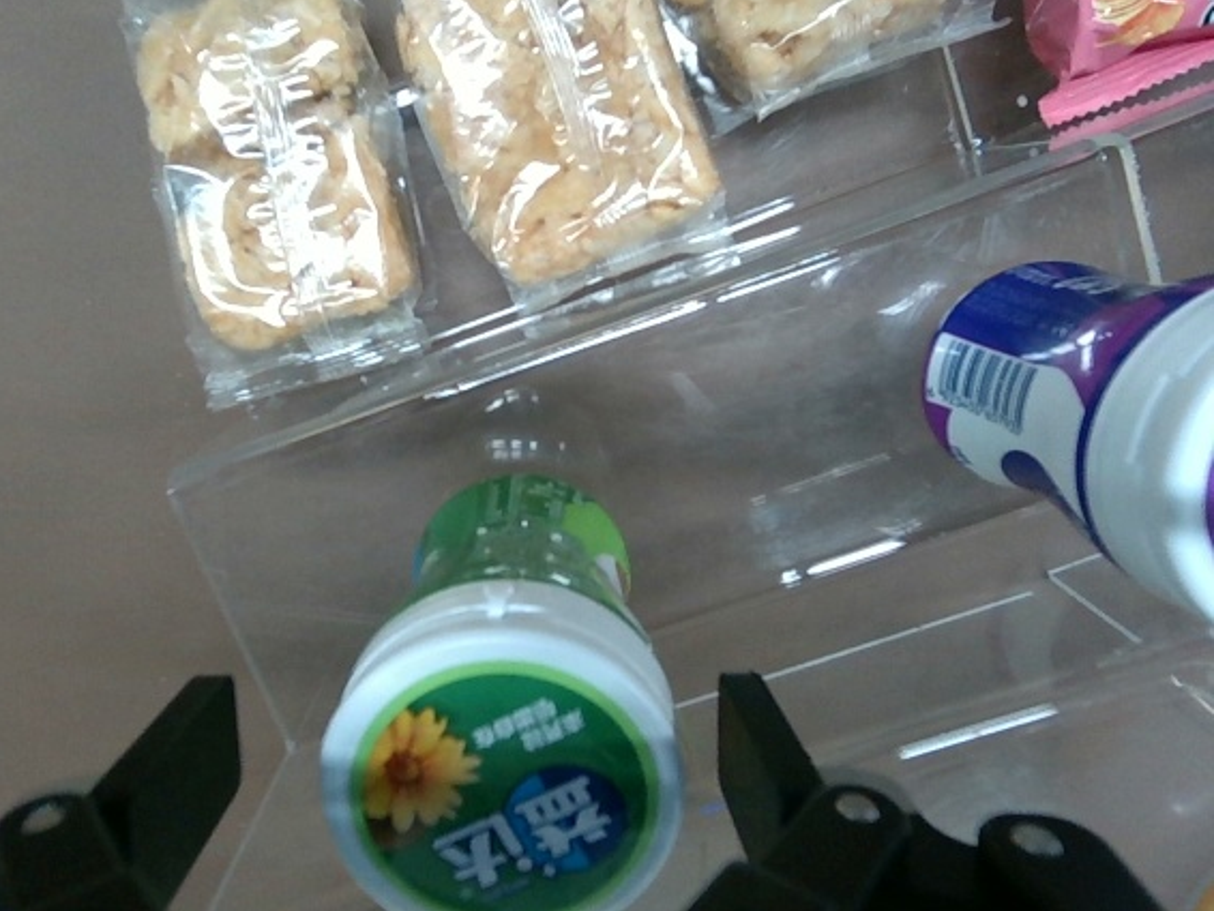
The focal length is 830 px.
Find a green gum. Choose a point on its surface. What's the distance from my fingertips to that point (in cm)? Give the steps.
Where the fingertips would meet: pixel (485, 683), depth: about 15.5 cm
Green gum: pixel (500, 736), depth: about 11.8 cm
Ahead = object depth - fingertip depth = 11.8 - 15.5 = -3.7 cm
Right of the fingertips: about 0.5 cm
Down from the fingertips: about -0.5 cm
Total distance = sqrt(ahead^2 + right^2 + down^2) = sqrt((-3.7)^2 + 0.5^2 + (-0.5)^2) = 3.8 cm
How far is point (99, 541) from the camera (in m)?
0.298
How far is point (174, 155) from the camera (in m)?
0.219
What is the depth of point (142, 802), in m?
0.107
